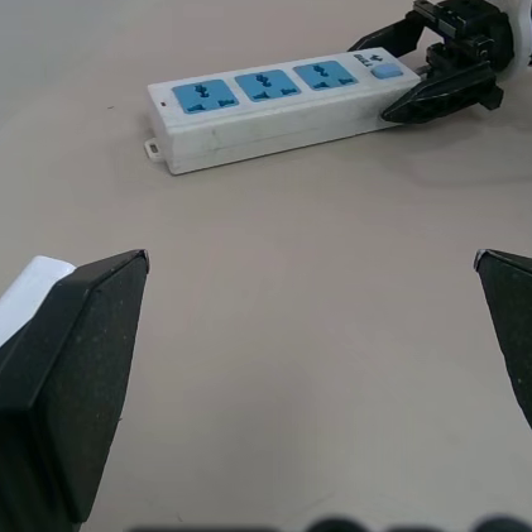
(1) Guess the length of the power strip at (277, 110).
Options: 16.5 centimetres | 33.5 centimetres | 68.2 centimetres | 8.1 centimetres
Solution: 16.5 centimetres
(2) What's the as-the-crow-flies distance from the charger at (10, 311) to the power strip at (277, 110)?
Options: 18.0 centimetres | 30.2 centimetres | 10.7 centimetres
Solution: 18.0 centimetres
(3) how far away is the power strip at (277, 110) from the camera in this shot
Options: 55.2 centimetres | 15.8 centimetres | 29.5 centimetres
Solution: 29.5 centimetres
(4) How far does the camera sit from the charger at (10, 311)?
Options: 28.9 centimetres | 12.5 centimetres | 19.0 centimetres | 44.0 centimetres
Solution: 19.0 centimetres
